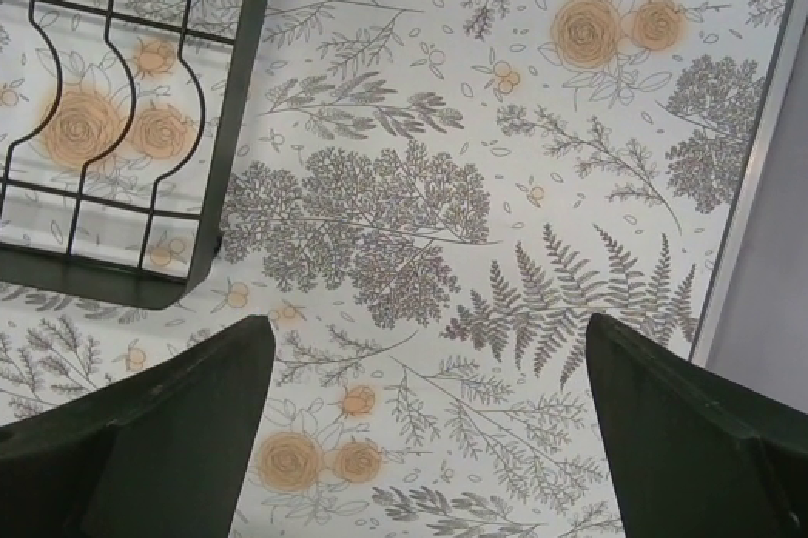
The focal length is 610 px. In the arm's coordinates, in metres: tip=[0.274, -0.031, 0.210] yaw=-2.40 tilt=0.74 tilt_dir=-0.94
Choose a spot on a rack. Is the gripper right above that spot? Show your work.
Rack: pixel (68, 258)
Going straight down, the gripper lands at: (398, 235)
Gap right in the image ~ -0.170 m
Gap up in the image ~ -0.007 m
Image right, in the arm's axes = (cos(yaw), sin(yaw)) = (cos(-2.40), sin(-2.40)) = (-0.737, -0.675)
Image up, in the arm's axes = (-sin(yaw), cos(yaw)) = (0.675, -0.737)
Move = gap right * image right + gap up * image up = -0.170 * (-0.737, -0.675) + (-0.007) * (0.675, -0.737) = (0.121, 0.120) m
Goal = tip + move = (0.274, -0.031) + (0.121, 0.120) = (0.395, 0.089) m
Length of the move = sqrt(0.121**2 + 0.120**2) = 0.170 m
Lined up (within 0.02 m)? 0.170 >= 0.02, so no
